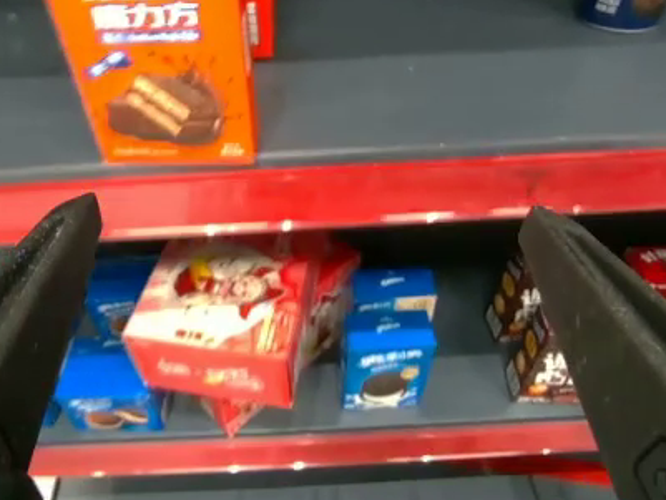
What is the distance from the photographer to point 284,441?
66.3 cm

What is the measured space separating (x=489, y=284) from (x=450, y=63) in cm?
44.7

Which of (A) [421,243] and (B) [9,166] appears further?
(A) [421,243]

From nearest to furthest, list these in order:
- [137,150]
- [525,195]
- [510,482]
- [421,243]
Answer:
[137,150] < [525,195] < [421,243] < [510,482]

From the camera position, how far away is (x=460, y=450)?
69.5 cm

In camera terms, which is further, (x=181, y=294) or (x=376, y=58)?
(x=181, y=294)

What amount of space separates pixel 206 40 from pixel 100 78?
6.6cm

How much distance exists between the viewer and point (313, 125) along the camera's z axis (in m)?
0.378

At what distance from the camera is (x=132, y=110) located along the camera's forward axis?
0.316 m

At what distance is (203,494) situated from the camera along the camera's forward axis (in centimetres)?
99.0

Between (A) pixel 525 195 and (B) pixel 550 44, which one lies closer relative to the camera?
(A) pixel 525 195

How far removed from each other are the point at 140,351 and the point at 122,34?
29.7cm

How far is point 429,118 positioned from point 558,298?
287 millimetres

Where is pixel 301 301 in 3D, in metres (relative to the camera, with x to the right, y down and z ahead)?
(-0.031, 0.048, 0.505)

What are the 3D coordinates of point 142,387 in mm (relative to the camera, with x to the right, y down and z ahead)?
(-213, 155, 600)

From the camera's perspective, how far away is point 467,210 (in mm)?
375

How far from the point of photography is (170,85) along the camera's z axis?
30.6cm

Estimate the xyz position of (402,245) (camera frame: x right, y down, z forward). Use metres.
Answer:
(0.093, -0.005, 0.803)

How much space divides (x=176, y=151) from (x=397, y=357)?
0.367m

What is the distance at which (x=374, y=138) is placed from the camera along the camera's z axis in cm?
36.9

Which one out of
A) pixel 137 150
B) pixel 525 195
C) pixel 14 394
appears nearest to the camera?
pixel 14 394

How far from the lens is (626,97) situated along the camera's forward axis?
0.423 m

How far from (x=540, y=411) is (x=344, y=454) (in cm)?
24.0
